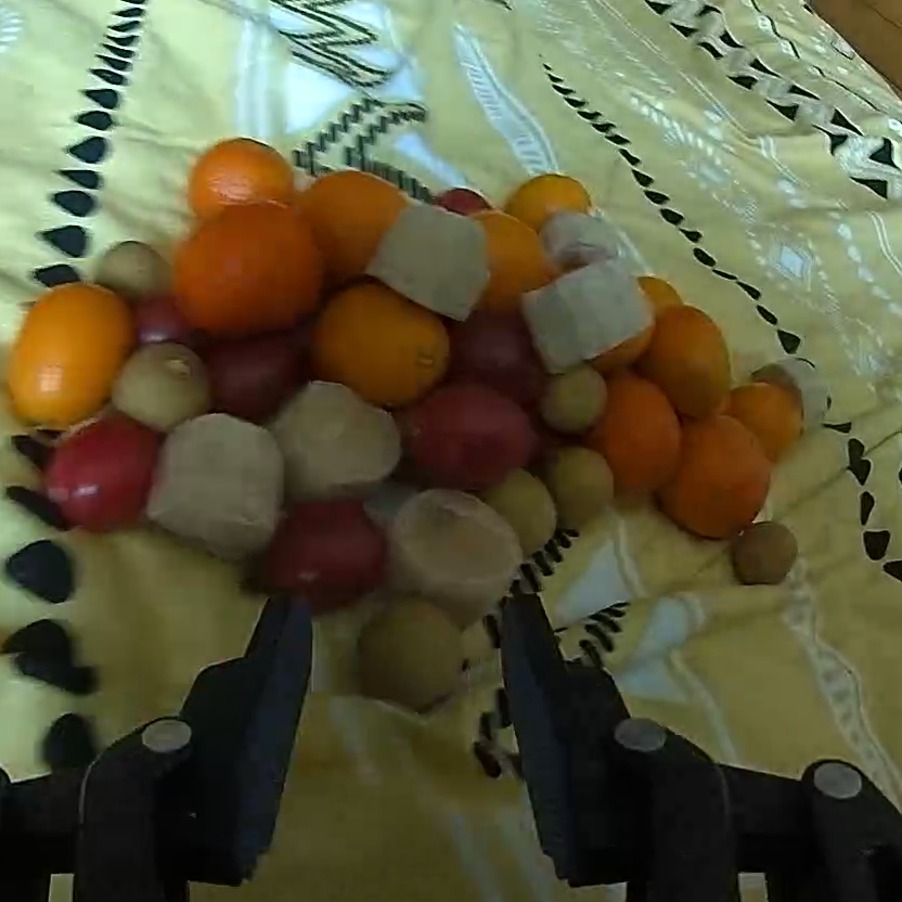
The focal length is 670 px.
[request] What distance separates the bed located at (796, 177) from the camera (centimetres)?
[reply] 46.5 centimetres from the camera.
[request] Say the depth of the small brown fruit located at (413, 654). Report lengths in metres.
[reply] Its depth is about 0.143 metres.
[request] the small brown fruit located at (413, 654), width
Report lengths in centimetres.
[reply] Around 2.5 centimetres, I'd say.
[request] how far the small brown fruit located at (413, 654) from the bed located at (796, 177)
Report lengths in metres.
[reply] Looks like 0.531 metres.
